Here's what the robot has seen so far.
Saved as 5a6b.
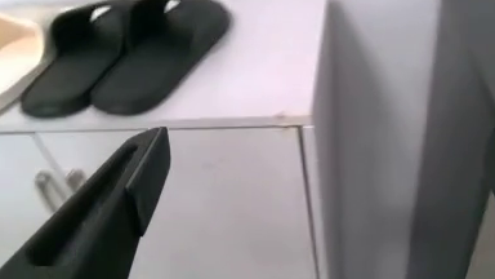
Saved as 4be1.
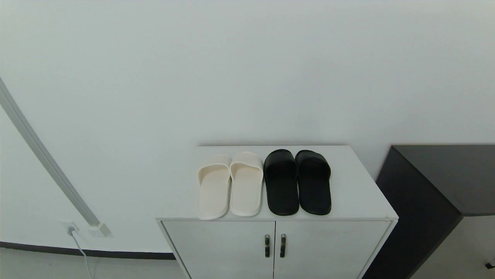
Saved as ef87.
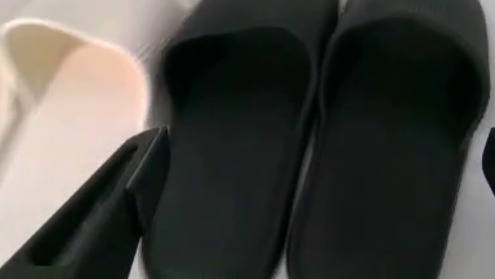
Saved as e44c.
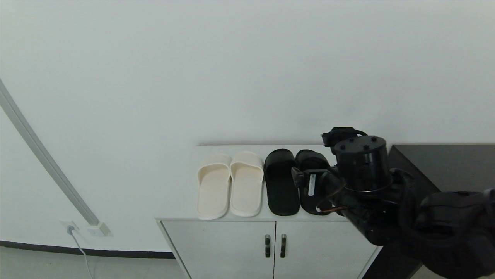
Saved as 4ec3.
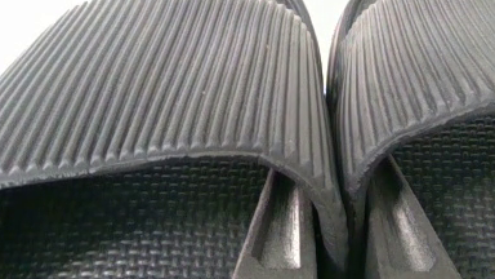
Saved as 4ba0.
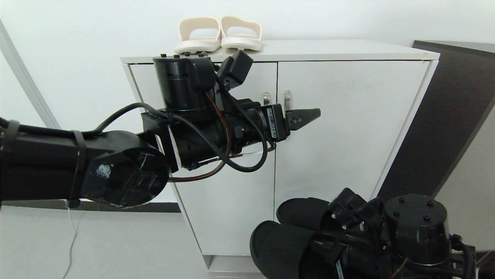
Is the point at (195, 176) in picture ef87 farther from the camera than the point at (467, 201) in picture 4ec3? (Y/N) Y
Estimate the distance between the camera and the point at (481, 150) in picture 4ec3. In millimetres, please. 99
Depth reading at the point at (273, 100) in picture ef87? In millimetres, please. 285
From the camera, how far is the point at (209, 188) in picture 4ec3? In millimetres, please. 99
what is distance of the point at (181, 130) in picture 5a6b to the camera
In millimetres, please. 473
